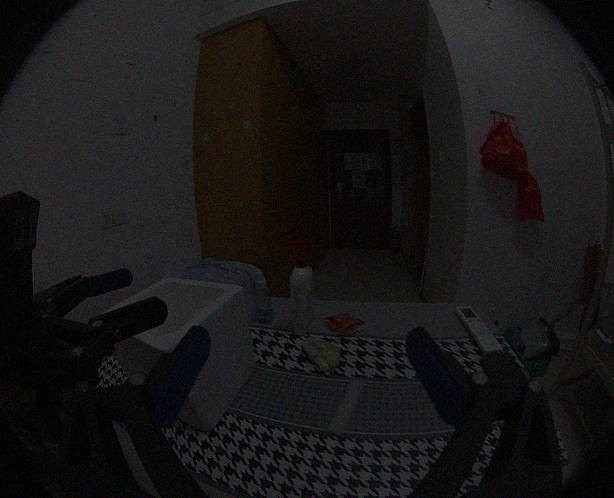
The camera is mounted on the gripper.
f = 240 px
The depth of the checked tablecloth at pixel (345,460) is 21.0 cm.
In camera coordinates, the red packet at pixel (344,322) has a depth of 49.3 cm.
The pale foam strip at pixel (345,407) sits 28.9 cm from the camera.
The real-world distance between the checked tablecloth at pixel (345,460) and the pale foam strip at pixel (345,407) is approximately 8.6 cm.
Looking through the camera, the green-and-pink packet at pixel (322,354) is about 39.3 cm away.
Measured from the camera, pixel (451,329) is 45.7 cm away.
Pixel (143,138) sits 105.0 cm from the camera.
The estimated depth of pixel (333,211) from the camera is 396.6 cm.
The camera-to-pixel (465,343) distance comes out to 39.8 cm.
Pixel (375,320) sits 53.0 cm from the camera.
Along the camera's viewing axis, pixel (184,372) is 7.8 cm out.
